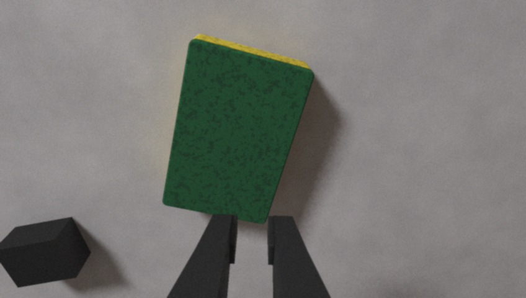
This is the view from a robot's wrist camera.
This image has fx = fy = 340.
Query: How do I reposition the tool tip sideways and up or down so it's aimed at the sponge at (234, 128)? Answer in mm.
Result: Left by 12 millimetres and up by 6 millimetres.
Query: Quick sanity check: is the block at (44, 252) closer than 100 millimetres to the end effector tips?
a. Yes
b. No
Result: b
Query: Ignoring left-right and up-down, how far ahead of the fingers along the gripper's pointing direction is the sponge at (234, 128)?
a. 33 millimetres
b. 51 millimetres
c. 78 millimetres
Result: c
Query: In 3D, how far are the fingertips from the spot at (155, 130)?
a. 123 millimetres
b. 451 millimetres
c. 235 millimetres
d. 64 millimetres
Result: a
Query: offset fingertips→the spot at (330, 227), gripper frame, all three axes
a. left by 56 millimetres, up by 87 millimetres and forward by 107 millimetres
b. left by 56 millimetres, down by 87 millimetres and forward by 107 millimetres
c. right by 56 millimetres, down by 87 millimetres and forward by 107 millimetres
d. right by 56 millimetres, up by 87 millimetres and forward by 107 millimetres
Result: c
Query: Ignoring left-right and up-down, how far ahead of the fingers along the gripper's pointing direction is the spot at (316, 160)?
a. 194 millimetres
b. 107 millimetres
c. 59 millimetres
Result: b
